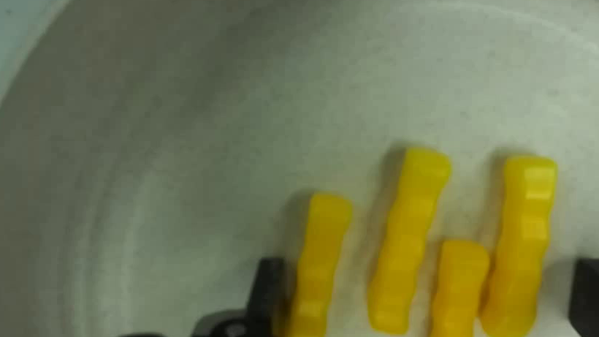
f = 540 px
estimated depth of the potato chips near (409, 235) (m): 0.154
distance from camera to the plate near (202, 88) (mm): 144
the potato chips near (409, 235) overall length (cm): 5.6
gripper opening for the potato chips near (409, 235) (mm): 13
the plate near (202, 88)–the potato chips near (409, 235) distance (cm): 7.0
